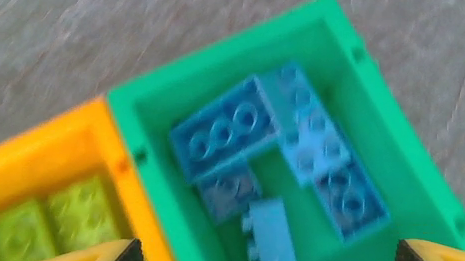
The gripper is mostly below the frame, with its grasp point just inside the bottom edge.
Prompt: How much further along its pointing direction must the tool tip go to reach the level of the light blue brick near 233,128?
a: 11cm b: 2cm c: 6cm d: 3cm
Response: a

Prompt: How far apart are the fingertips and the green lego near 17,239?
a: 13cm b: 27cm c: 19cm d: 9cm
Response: c

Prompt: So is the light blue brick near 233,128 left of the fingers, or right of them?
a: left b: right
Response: a

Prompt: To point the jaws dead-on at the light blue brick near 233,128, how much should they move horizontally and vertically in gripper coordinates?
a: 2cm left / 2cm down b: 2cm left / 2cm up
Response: a

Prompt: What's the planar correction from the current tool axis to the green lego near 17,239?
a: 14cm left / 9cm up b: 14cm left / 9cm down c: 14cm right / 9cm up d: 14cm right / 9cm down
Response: b

